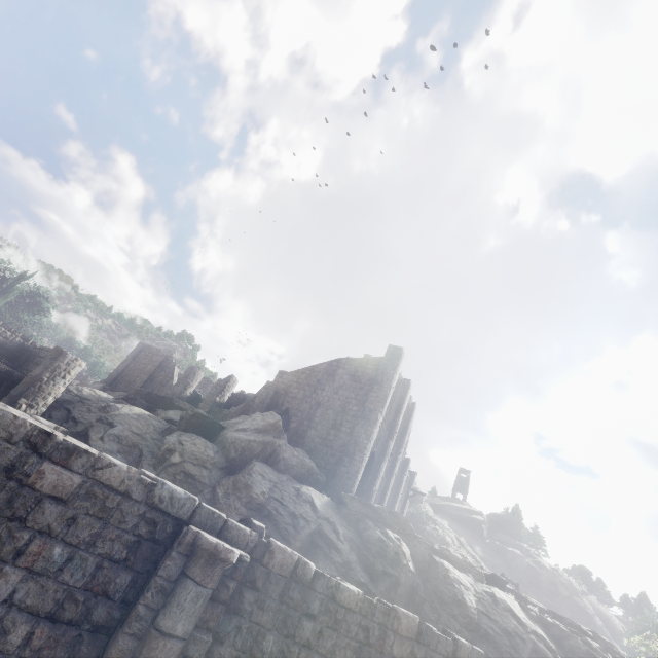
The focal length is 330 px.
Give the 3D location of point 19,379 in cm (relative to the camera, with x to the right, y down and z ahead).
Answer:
(-1828, 300, 1941)

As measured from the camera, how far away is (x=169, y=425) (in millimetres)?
22734

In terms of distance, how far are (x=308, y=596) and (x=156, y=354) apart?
1427 inches

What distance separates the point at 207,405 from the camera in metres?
29.8

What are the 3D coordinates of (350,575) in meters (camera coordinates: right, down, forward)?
(0.92, 10.77, 14.39)

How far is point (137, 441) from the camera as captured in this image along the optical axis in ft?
62.1

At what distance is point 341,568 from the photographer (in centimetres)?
1451

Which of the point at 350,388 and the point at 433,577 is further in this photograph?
the point at 350,388

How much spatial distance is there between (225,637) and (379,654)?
344 centimetres

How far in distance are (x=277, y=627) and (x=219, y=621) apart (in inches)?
44.6

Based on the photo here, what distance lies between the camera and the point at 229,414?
1135 inches

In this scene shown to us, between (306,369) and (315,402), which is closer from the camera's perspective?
(315,402)

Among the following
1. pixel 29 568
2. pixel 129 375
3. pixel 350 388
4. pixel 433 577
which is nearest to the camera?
pixel 29 568

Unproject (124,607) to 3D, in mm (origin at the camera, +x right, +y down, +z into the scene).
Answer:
(-3135, 4273, 5055)

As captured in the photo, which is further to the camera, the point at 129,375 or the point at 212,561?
the point at 129,375

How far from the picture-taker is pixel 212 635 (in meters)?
5.53

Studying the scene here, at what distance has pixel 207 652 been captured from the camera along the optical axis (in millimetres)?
5445

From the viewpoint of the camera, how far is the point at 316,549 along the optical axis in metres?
14.9

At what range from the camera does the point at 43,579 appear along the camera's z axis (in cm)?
468

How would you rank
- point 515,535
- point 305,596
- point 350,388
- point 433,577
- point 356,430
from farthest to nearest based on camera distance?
point 515,535 > point 350,388 > point 356,430 > point 433,577 > point 305,596

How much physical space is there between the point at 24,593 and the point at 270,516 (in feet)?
38.5

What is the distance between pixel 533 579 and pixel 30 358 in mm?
74126

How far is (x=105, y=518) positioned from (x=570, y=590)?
7361cm
